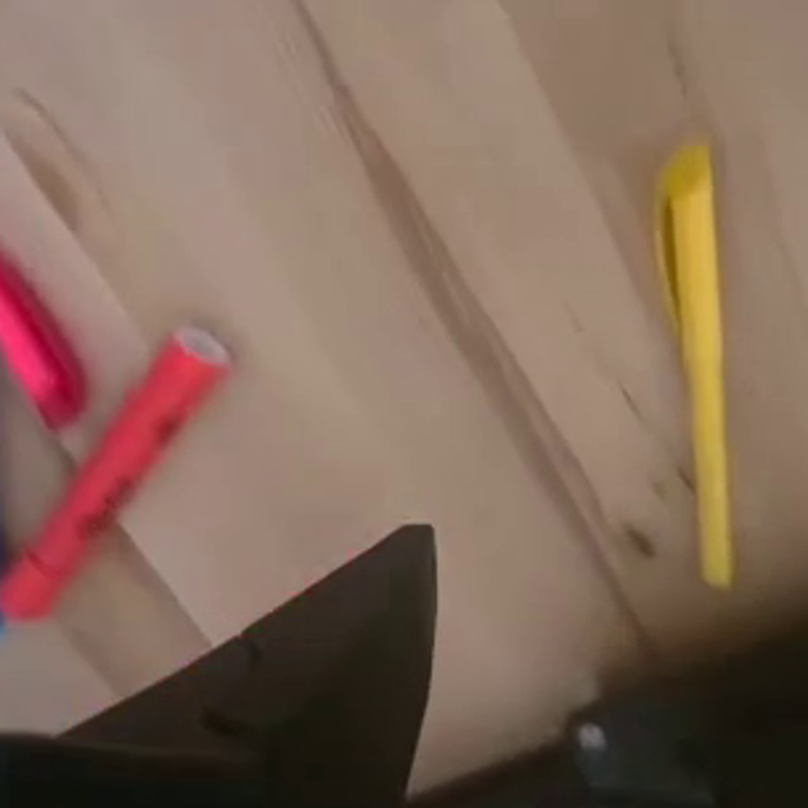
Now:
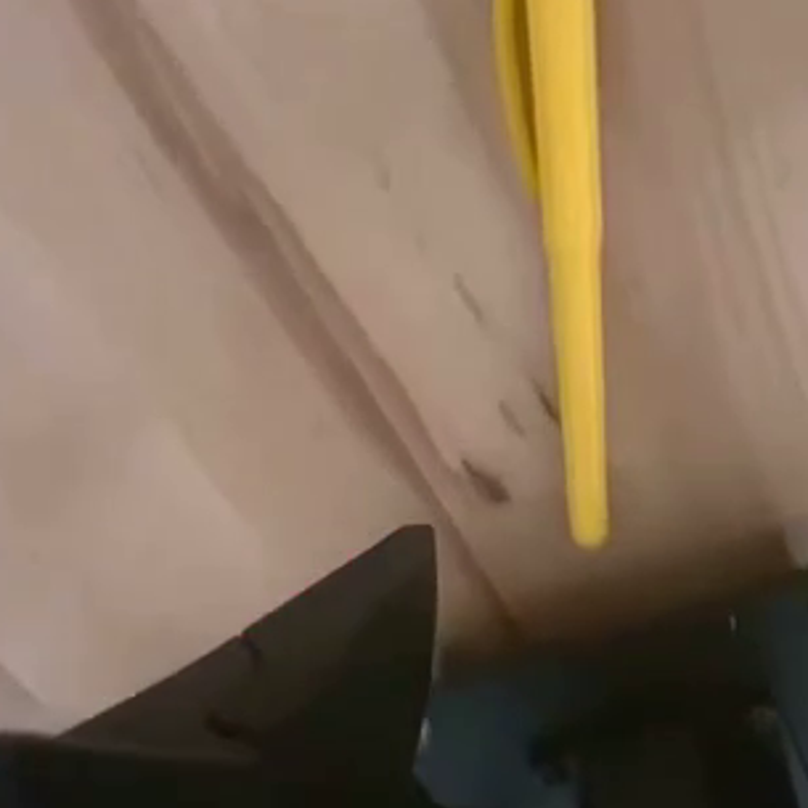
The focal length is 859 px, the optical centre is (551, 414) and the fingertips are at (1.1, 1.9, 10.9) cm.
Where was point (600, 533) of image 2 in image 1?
[725, 575]
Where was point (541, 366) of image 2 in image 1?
[681, 451]
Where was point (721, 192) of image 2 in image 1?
[802, 329]
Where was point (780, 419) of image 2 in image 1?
out of view
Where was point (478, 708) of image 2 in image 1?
[639, 715]
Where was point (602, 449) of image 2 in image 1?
[726, 510]
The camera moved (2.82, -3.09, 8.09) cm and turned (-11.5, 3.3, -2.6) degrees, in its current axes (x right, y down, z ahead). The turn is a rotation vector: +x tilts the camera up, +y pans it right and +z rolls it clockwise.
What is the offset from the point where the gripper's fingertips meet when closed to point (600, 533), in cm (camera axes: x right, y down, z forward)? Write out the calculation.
In image 1: (725, 575)
Lens distortion: small
Without the rotation = (725, 575) rotated by (11.5, -3.3, 2.6) degrees = (668, 406)
Shift in y = 406 − 533 = -127 px
Pixels from centre = 406 − 414 = -8 px
Depth = (focal length × move down − pixels from centre × move ahead) / shift = (859 × (-3.09) − (-8) × 8.09) / (-127) = (-2654.31 − (-64.72)) / (-127) = -2589.59 / (-127) = 20.4 cm
Right of the camera = (x − centre x) × depth / focal length = (600 − 551) × 20.4 / 859 = 1.2 cm
Down from the camera = (y − centre y) × depth / focal length = (533 − 414) × 20.4 / 859 = 2.8 cm
From the fingertips = (right, down, depth) − fingertips = (1.2, 2.8, 20.4) − (1.1, 1.9, 10.9) = (0.1, 0.9, 9.5) cm
Between the fingers? no
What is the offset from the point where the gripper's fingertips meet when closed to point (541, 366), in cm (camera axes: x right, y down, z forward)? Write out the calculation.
In image 1: (681, 451)
Lens distortion: small
Without the rotation = (681, 451) rotated by (11.5, -3.3, 2.6) degrees = (634, 283)
Shift in x = 634 − 541 = 93 px
Pixels from centre = 634 − 551 = 83 px
Depth = (focal length × move right − pixels from centre × move ahead) / shift = (859 × 2.82 − 83 × 8.09) / 93 = (2422.38 − 671.47) / 93 = 1750.91 / 93 = 18.8 cm
Right of the camera = (x − centre x) × depth / focal length = (541 − 551) × 18.8 / 859 = -0.2 cm
Down from the camera = (y − centre y) × depth / focal length = (366 − 414) × 18.8 / 859 = -1.1 cm
From the fingertips = (right, down, depth) − fingertips = (-0.2, -1.1, 18.8) − (1.1, 1.9, 10.9) = (-1.3, -3.0, 7.9) cm
Between the fingers? no
